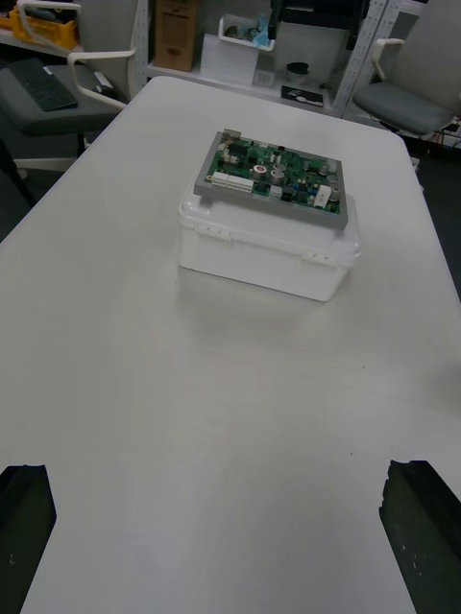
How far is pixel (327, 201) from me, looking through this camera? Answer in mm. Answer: About 496 mm from the camera.
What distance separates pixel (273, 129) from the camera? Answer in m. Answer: Somewhere near 0.98 m.
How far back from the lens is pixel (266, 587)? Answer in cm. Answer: Maybe 33 cm.
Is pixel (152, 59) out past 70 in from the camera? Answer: yes
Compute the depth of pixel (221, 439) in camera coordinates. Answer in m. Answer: I'd say 0.41 m.
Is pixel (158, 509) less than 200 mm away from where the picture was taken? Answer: no
